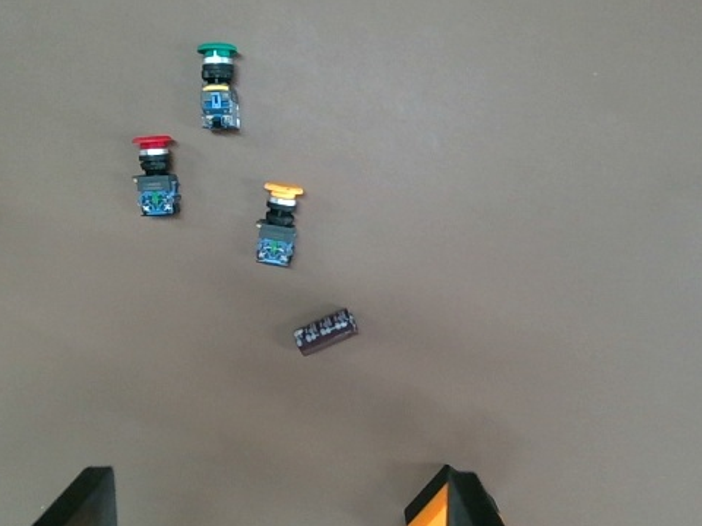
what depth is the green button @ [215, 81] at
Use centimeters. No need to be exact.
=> Approximately 54 centimeters.
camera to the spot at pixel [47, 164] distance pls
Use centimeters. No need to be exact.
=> The depth is 57 centimeters.
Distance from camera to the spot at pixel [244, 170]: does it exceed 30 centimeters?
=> yes
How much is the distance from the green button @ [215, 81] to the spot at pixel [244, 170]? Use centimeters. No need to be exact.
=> About 9 centimeters.
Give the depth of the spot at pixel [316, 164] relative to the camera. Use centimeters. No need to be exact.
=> Looks like 57 centimeters.
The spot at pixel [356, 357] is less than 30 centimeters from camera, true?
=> no
